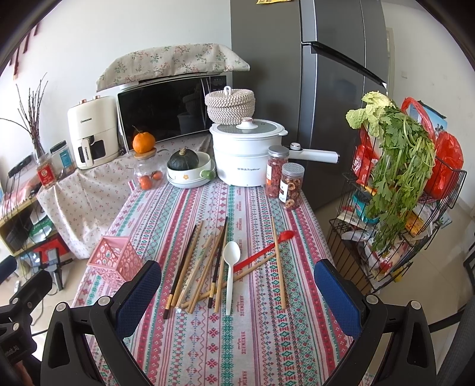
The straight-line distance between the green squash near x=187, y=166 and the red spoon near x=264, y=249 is 35cm.
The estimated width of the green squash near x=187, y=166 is 10cm.
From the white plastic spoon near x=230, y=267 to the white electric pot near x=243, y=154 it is 30cm.
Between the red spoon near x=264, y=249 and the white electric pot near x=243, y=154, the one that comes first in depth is the red spoon.
